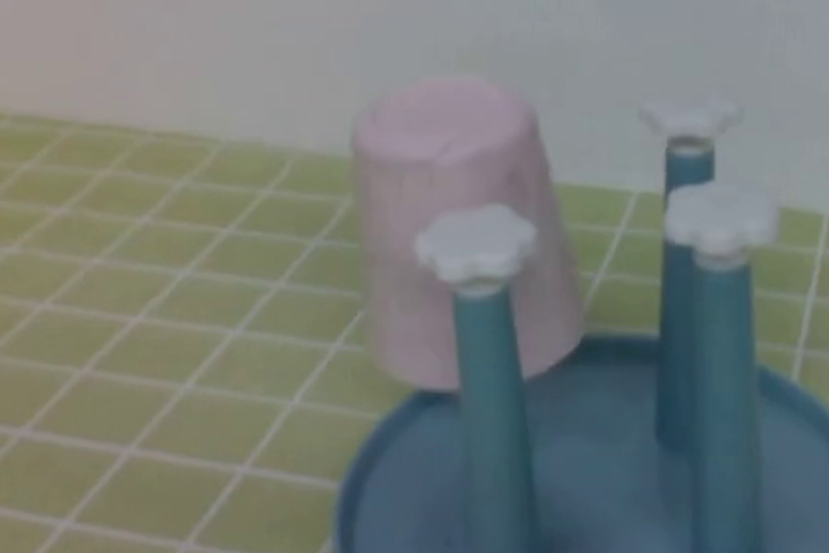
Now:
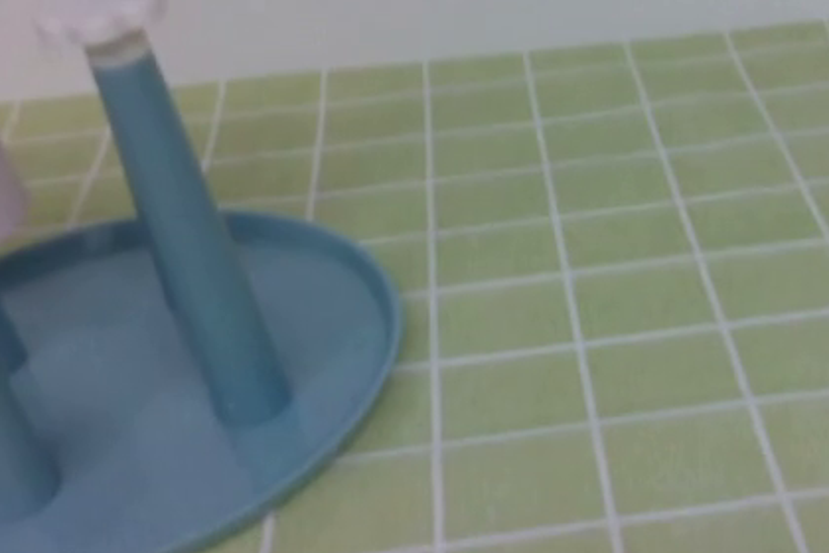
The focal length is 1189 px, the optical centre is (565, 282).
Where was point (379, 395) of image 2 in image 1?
out of view
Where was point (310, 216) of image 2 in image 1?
[796, 374]
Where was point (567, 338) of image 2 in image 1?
out of view
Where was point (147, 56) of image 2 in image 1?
[746, 265]
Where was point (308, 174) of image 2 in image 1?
[799, 325]
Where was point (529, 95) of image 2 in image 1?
out of view
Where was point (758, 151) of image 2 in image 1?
out of view
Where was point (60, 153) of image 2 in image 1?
[574, 242]
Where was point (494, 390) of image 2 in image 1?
out of view
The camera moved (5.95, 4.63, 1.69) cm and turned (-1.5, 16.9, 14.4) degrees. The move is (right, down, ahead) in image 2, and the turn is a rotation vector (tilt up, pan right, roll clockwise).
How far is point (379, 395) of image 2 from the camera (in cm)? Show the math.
Same point in image 1: out of view, so can't triangulate
Estimated depth ≈ 38.6 cm
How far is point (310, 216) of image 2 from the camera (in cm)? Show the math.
Same point in image 1: (796, 374)
Lens distortion: small
Without the rotation = (796, 374) rotated by (1.5, -16.9, -14.4) degrees = (457, 326)
Parallax in x = 457 - 310 = 147 px
Pixels from centre = 457 - 565 = -108 px
Depth = (focal length * move right - pixels from centre * move ahead) / parallax = (1189 * 5.95 - (-108) * 1.69) / 147 = (7074.55 - (-182.52)) / 147 = 7257.07 / 147 = 49.4 cm
